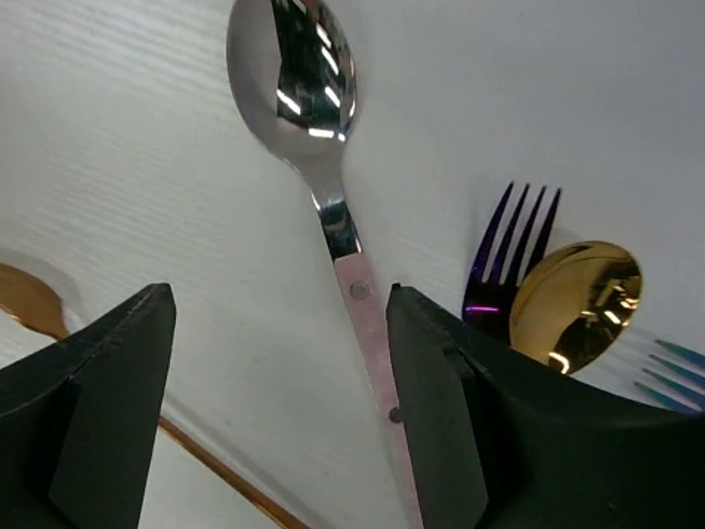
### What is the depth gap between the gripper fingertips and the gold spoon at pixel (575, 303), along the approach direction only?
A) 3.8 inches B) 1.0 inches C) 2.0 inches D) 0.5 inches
B

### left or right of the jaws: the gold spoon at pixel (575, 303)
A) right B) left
A

